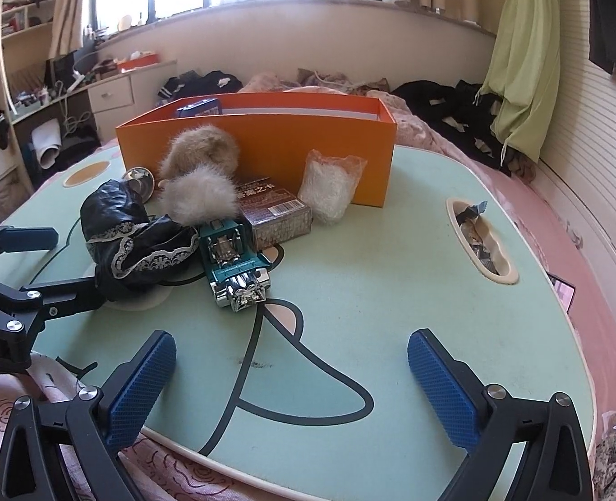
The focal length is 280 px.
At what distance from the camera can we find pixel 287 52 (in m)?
1.16

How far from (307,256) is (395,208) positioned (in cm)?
9.2

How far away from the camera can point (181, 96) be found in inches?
47.22

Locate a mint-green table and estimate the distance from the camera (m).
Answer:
(381, 289), 0.145 m

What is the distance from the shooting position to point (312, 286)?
0.14 meters

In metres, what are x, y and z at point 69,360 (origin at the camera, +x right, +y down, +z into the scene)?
(-0.121, 0.056, 0.094)

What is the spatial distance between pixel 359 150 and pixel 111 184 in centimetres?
16.8

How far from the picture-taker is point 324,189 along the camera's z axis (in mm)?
174

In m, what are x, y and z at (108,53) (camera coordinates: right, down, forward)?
(-1.360, -1.392, 1.179)

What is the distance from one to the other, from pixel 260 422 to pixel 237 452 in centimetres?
1.5

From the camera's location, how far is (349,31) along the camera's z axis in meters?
1.04

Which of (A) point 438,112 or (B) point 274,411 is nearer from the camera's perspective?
(B) point 274,411

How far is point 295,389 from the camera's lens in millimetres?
101

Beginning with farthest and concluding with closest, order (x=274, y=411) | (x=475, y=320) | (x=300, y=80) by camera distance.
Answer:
1. (x=300, y=80)
2. (x=475, y=320)
3. (x=274, y=411)

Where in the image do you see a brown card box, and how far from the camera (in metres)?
(276,215), 0.161 metres

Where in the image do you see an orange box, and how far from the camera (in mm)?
(259, 145), 189 mm

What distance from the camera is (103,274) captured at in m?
0.11

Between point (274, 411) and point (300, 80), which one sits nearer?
point (274, 411)

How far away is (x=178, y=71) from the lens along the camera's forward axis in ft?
4.20

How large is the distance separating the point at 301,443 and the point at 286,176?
0.17 meters

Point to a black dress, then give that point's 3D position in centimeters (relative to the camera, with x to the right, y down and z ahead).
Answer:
[134, 240], at (-9.1, -0.5, 12.5)

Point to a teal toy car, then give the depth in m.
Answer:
[232,262], 0.132 m
